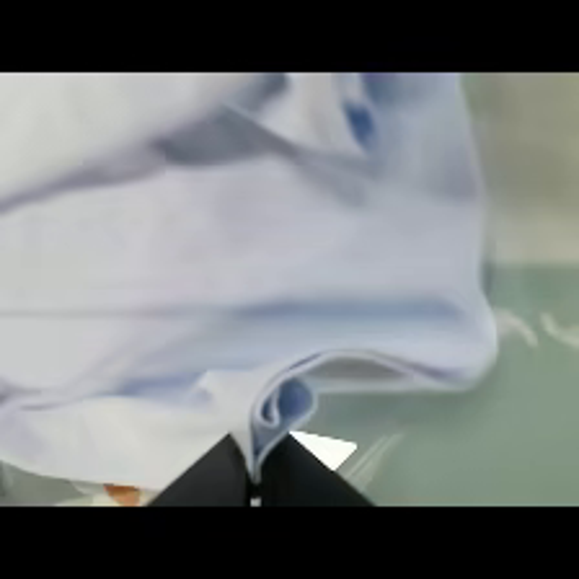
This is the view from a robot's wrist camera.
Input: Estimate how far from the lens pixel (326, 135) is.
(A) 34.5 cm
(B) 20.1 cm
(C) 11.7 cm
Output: B
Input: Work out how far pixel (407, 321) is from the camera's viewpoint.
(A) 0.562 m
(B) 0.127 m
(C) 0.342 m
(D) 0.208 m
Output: D
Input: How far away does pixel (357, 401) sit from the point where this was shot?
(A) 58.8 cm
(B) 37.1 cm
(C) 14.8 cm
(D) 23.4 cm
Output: D
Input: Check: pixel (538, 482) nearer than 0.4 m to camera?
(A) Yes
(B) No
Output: A
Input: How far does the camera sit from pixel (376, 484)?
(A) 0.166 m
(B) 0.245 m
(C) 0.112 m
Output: B
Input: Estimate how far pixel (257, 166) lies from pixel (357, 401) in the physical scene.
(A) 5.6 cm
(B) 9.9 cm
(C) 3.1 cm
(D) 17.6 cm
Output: B
